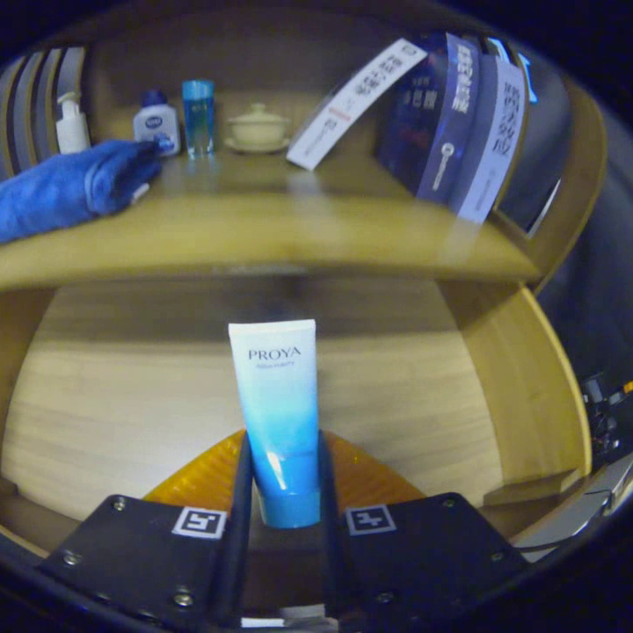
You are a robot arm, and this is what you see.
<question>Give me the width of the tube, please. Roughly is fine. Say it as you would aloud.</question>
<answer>Three centimetres</answer>
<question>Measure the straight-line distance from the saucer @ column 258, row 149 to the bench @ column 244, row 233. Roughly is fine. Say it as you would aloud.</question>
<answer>Twenty-one centimetres</answer>
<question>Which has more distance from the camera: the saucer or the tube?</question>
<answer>The saucer</answer>
